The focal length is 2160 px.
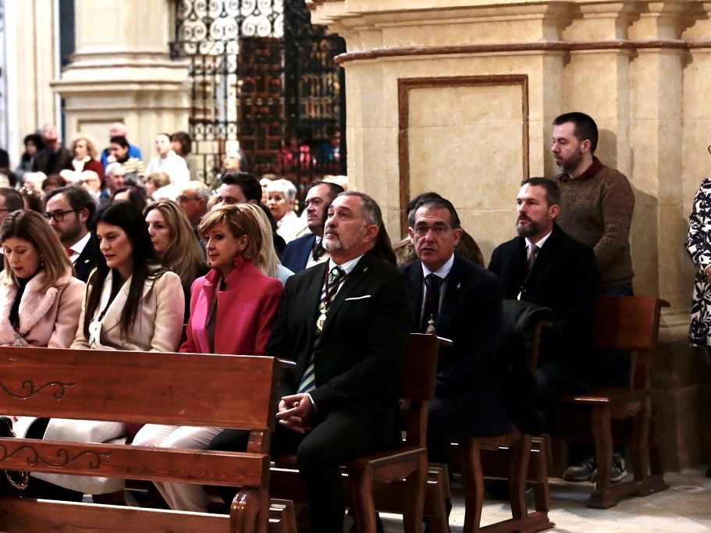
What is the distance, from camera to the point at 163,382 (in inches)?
286

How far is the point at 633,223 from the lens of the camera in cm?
1122

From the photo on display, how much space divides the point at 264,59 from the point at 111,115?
222cm

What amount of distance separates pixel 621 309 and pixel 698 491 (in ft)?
3.16

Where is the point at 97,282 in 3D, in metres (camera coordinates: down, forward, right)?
(0.07, 9.54, -1.14)

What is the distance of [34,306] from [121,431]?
1.11m

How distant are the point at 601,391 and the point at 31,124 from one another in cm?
1880

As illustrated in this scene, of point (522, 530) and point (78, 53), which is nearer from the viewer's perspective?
point (522, 530)

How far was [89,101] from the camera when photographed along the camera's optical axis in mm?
25796

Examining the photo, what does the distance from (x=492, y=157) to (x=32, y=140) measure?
12.3 meters

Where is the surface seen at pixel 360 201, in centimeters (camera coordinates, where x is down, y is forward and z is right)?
(-26, 858, 2)

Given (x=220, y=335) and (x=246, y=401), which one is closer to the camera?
(x=246, y=401)

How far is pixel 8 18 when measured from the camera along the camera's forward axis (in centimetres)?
2860

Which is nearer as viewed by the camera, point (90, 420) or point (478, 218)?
point (90, 420)

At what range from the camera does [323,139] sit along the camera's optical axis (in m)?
23.6

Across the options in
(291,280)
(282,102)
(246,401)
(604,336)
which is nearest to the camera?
(246,401)

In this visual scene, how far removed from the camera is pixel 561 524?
959cm

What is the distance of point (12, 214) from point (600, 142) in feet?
10.4

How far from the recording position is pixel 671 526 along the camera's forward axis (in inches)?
372

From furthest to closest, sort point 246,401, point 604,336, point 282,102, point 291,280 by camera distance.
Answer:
point 282,102 → point 604,336 → point 291,280 → point 246,401

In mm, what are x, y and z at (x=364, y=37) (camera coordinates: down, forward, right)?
(-1219, 11532, 46)

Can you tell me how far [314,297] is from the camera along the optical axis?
8524mm

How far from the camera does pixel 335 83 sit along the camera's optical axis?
24341 mm
